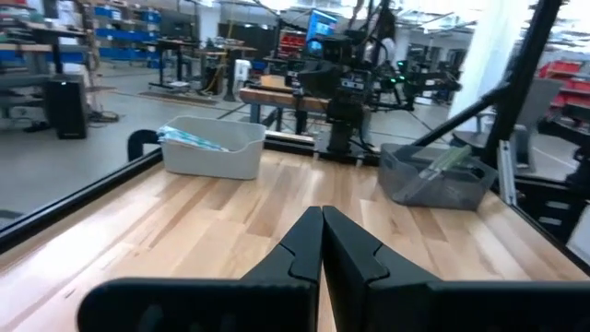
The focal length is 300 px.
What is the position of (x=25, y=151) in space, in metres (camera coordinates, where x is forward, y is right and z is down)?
(2.581, -2.372, -0.148)

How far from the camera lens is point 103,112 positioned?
390.4 cm

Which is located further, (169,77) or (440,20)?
(169,77)

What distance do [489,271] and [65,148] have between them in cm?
340.7

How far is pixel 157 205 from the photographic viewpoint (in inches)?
18.07

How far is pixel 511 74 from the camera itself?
64.1 centimetres

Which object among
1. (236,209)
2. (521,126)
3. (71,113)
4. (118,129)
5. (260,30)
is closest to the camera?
(236,209)

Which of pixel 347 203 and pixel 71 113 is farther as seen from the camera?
pixel 71 113

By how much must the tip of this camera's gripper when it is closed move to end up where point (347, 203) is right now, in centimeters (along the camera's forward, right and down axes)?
(43.3, 8.1, 4.4)

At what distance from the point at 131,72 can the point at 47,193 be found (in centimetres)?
440.7

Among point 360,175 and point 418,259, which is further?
point 360,175

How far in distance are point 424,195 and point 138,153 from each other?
0.60m

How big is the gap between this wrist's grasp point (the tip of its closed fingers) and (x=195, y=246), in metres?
0.31

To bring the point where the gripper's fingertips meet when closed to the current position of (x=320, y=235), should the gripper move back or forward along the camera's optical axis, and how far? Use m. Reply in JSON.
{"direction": "back", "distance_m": 0.030}

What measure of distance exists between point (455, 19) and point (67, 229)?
498.8cm

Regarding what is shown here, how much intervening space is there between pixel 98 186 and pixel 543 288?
0.54 meters

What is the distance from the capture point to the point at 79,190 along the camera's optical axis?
1.435ft

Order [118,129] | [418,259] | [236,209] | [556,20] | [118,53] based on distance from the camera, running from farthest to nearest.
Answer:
[118,53] → [118,129] → [556,20] → [236,209] → [418,259]

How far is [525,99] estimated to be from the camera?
0.65 meters

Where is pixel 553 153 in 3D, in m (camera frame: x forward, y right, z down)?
(3.757, 3.265, -0.192)

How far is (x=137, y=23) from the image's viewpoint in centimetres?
500.8

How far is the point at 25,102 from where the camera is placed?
3.13m

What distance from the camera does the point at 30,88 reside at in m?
3.25

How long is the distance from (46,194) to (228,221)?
2227 millimetres

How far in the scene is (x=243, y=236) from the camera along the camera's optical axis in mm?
411

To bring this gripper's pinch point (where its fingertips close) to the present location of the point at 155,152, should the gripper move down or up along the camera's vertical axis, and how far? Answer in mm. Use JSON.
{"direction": "up", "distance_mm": 52}

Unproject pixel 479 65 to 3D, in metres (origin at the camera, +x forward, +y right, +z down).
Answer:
(4.219, 2.608, -1.477)
